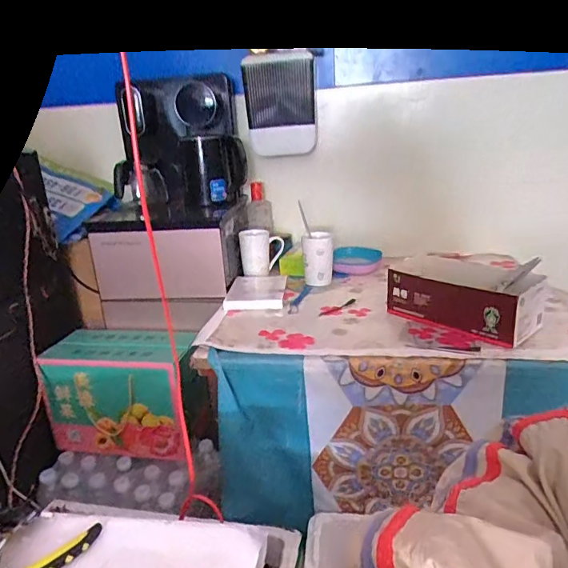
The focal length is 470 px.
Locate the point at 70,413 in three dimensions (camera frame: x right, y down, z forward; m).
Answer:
(-0.467, 0.282, 1.019)

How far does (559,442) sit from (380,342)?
49.8 centimetres

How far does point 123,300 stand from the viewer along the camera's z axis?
107.6 cm

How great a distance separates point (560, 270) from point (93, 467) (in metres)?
1.35

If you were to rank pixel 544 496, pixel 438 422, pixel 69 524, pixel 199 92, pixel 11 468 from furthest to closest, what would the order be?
pixel 199 92 > pixel 11 468 > pixel 438 422 > pixel 69 524 > pixel 544 496

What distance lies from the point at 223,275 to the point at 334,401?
405 millimetres

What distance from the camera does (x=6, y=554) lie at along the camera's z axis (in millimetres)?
456

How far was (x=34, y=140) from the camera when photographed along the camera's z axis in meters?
1.30

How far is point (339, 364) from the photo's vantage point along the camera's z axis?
767 mm

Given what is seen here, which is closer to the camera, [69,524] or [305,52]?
[69,524]

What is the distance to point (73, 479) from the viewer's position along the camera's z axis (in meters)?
0.98

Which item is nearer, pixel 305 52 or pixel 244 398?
pixel 244 398

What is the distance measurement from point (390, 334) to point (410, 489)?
11.01 inches

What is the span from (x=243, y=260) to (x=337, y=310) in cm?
33.8

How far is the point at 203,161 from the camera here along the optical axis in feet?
3.58

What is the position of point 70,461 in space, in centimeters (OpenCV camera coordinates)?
(-47.8, 39.7, 104.6)

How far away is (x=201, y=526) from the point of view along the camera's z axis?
0.49m

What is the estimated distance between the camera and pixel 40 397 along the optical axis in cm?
102.1

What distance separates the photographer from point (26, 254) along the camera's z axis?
95.7 cm

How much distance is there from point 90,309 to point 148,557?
0.75m

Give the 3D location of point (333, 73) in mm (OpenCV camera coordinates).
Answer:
(116, -497, 1101)

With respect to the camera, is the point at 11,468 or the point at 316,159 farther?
the point at 316,159

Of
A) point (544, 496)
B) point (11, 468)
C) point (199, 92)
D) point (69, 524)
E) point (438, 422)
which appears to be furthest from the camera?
point (199, 92)
